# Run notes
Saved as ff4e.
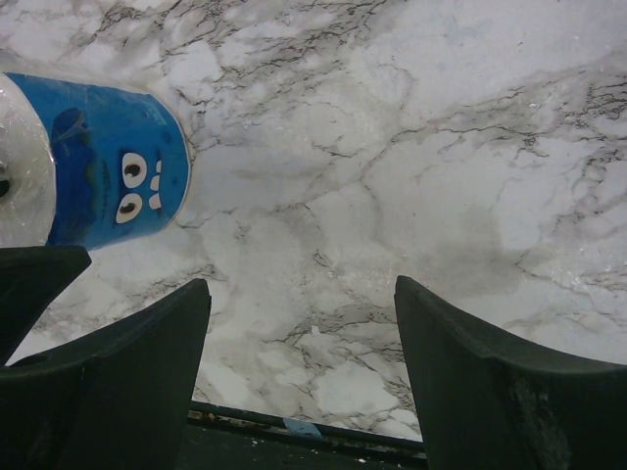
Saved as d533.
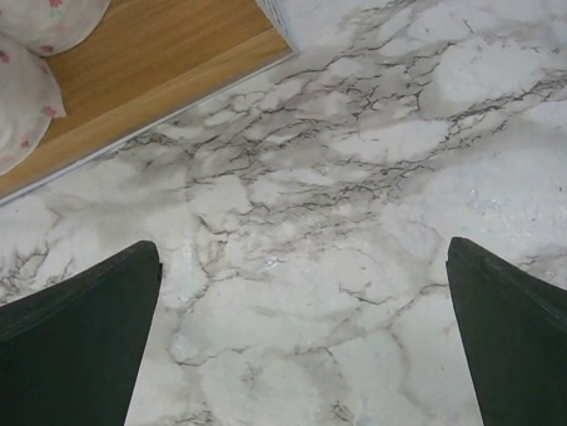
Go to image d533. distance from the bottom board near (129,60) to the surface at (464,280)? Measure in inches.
12.6 inches.

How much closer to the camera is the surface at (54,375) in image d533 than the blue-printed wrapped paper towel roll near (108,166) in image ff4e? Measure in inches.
4.8 inches.

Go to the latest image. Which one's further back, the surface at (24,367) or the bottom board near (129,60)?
The bottom board near (129,60).

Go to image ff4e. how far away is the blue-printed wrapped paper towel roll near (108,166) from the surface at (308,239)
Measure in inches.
5.0 inches.

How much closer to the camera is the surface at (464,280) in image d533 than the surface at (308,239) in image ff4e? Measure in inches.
5.0 inches.

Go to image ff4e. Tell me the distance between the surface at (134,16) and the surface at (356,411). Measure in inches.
12.7 inches.

